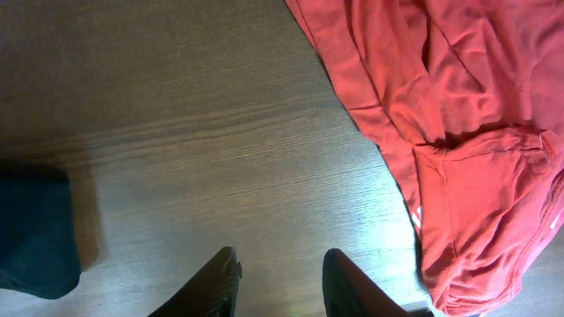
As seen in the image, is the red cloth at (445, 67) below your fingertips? No.
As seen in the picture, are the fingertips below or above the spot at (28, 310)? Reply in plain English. In the picture, the fingertips are above the spot at (28, 310).
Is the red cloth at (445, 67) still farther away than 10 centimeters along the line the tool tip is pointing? Yes
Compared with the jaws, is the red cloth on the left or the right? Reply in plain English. Hmm, right.
